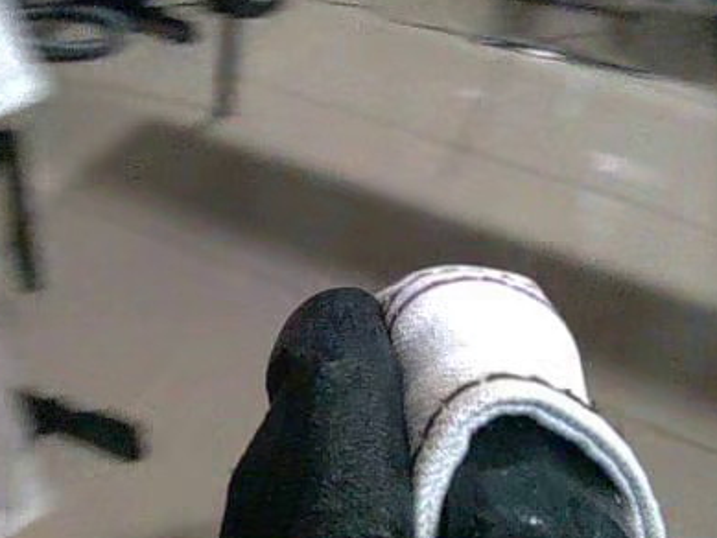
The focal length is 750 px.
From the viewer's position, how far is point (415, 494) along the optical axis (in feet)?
0.208

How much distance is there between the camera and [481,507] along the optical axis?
0.061m

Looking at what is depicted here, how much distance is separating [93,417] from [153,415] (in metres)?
0.071

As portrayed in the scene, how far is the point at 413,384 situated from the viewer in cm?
7.7

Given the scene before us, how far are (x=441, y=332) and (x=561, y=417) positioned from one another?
0.020m

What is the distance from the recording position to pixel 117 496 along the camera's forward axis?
2.777 ft

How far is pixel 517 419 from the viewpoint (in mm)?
67

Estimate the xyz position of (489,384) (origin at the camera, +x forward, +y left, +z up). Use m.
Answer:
(0.070, -0.012, -0.011)

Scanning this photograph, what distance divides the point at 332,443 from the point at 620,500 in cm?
2.6

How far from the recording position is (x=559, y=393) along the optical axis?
6.9 cm

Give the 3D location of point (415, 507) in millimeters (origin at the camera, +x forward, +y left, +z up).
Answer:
(63, -5, -20)

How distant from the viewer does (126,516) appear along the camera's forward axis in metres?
0.836

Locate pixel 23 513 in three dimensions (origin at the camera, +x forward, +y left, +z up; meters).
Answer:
(0.811, 0.369, -0.269)

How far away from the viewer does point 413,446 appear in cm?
6.7

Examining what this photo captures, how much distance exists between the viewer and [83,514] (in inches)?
32.78
